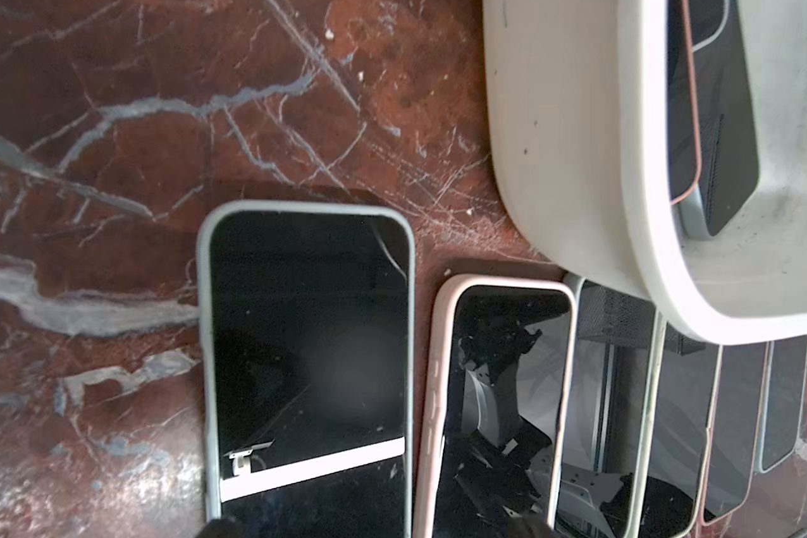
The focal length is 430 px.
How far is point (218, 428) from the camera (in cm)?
13.3
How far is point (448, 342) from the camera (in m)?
0.169
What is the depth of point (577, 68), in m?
0.113
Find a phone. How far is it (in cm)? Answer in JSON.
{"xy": [307, 270], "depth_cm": 14.0}
